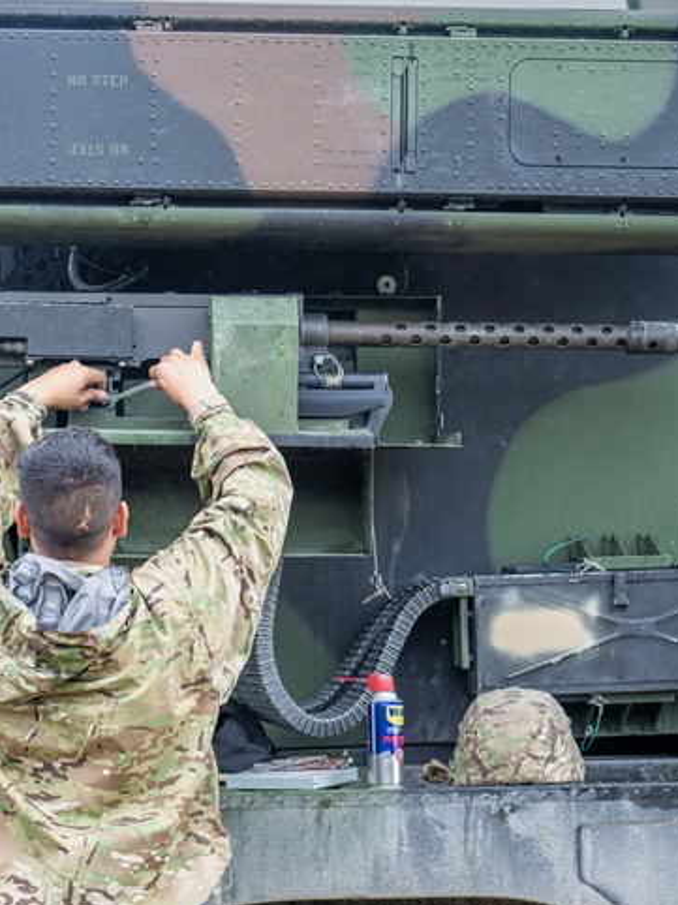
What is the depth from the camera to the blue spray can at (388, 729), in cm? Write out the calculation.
Edge pixels: (385, 673), (385, 788)
Physical size parallel to the image plane ≈ 28.3 cm
Apparent size = 788 - 673 = 115 px
Focal length ≈ 1730 px
Distance from the camera = focal length × physical size / apparent size = 1730 × 28.3 / 115 = 425.7 cm
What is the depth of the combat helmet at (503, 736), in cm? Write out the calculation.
Edge pixels: (422, 769), (584, 765)
Physical size parallel to the image plane ≈ 39.6 cm
Apparent size = √((584 - 422)² + (769 - 765)²) = 162 px
Distance from the camera = focal length × physical size / apparent size = 1730 × 39.6 / 162 = 422.9 cm
